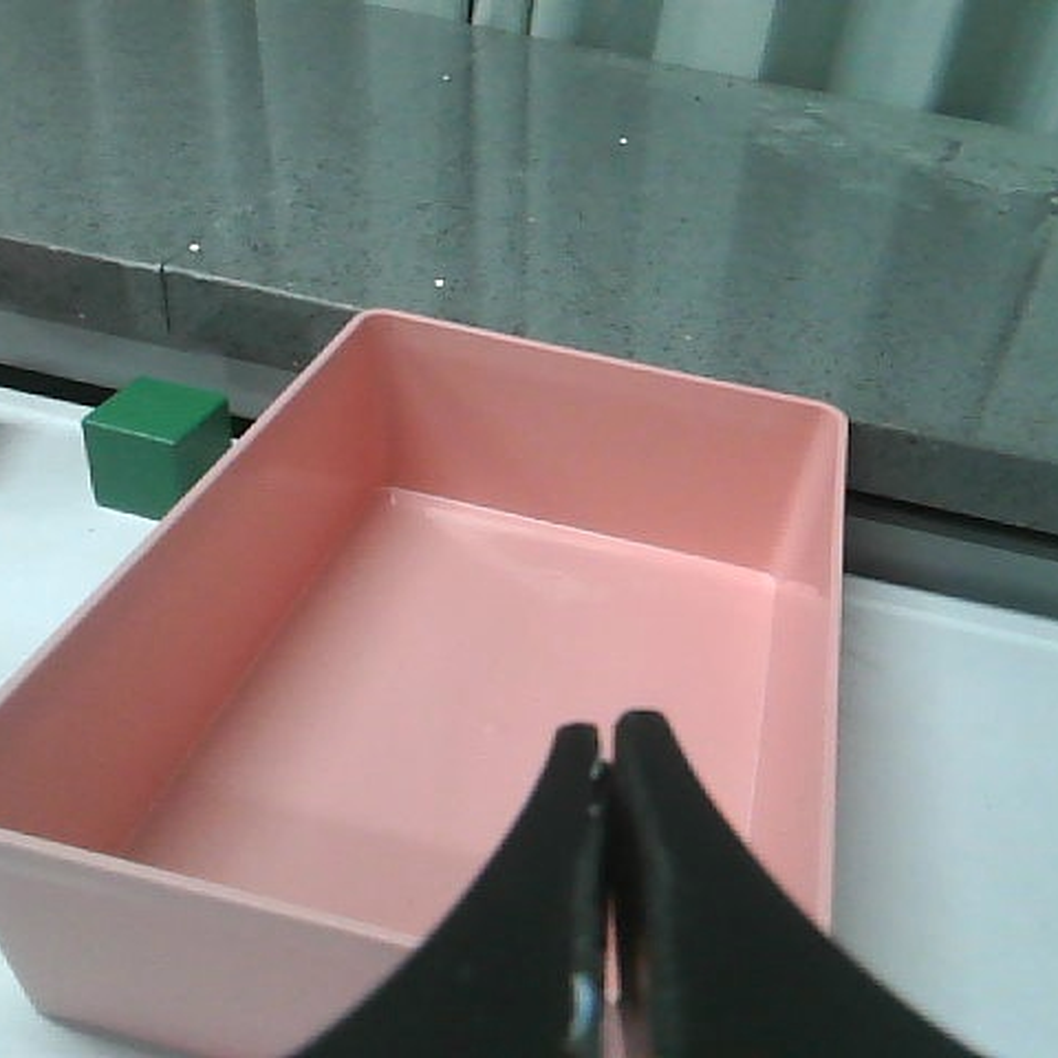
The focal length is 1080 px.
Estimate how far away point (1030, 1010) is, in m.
0.39
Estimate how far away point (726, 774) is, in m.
0.45
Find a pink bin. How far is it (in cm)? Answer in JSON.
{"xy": [481, 538], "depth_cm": 55.4}
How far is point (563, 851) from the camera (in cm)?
8.5
